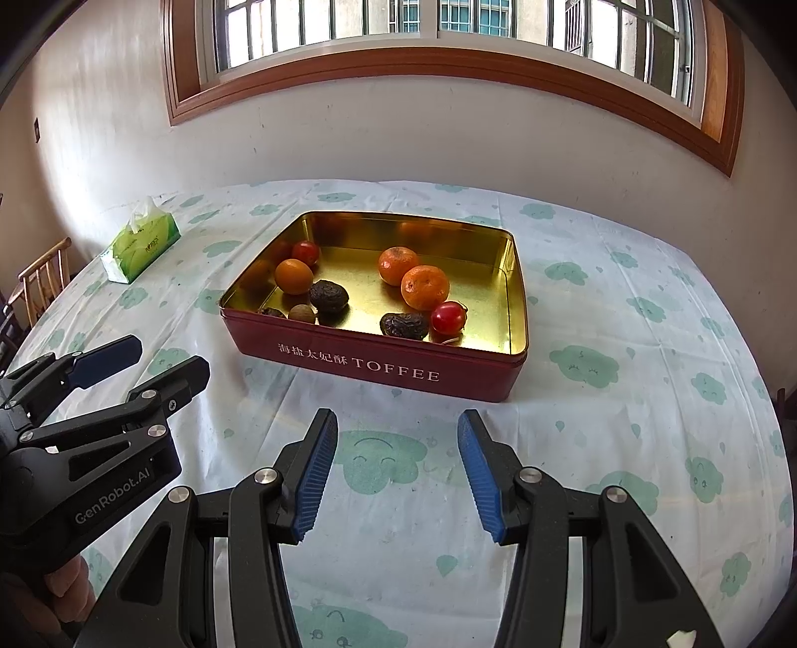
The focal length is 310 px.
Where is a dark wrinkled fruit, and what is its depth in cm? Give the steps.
Location: (397, 325)
Edges: (380, 322), (428, 328)
Size in pixels = √((428 - 380)² + (328 - 322)²) = 48 px
Real size ≈ 3.7 cm
Depth = focal length · real size / size in pixels = 310 · 3.7 / 48 = 23.9 cm
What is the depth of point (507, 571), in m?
0.131
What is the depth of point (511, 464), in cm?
8.1
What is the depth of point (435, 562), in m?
0.139
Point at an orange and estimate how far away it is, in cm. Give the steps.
Location: (424, 284)
Edges: (401, 288), (449, 288)
Size in pixels = 449 - 401 = 48 px
Real size ≈ 4.2 cm
Depth = focal length · real size / size in pixels = 310 · 4.2 / 48 = 27.1 cm
